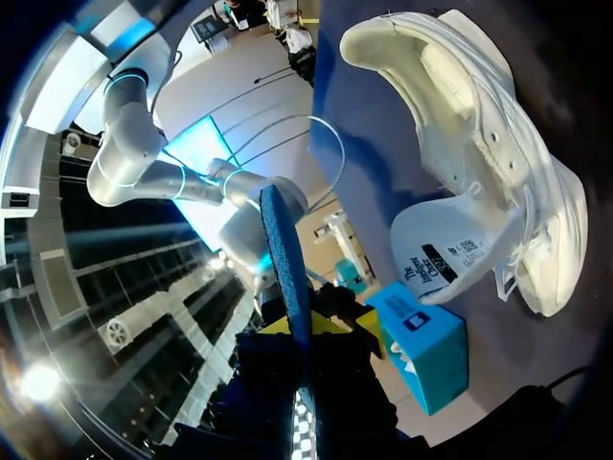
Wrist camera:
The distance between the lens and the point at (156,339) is 3.31 m.
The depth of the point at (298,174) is 2.11 m.
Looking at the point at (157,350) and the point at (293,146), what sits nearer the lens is the point at (293,146).
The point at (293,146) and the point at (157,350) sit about 5.06 m from each other.
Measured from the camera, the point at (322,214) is 2.22 m away.
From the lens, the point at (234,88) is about 1.80 m away.
